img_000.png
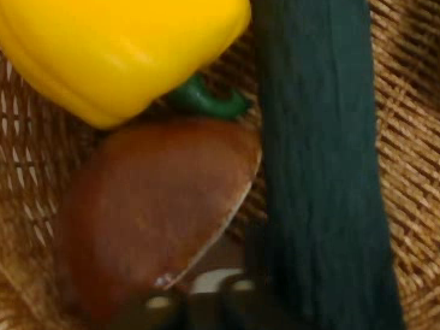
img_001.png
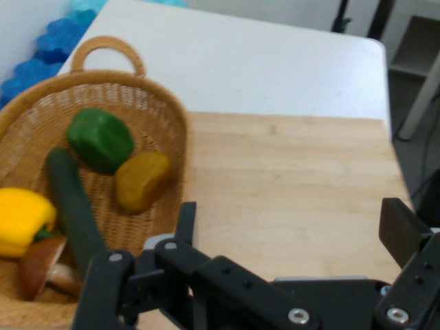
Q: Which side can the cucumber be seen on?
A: left
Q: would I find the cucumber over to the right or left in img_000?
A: right
